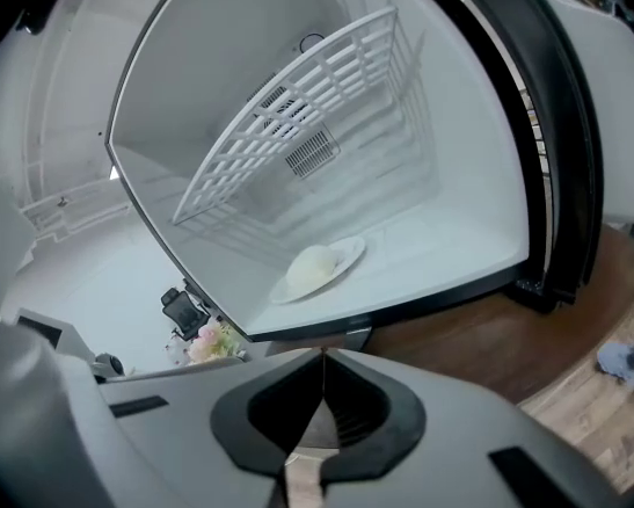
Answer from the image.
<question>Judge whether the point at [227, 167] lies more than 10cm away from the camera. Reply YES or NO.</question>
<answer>YES</answer>
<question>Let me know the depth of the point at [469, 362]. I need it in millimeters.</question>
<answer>101mm</answer>
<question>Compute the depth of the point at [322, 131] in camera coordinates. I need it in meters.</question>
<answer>0.275m</answer>
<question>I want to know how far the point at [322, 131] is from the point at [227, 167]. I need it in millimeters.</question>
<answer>174mm</answer>
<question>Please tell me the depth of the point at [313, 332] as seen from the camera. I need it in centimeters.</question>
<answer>21.5cm</answer>
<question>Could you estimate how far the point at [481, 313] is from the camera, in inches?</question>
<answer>4.9in</answer>
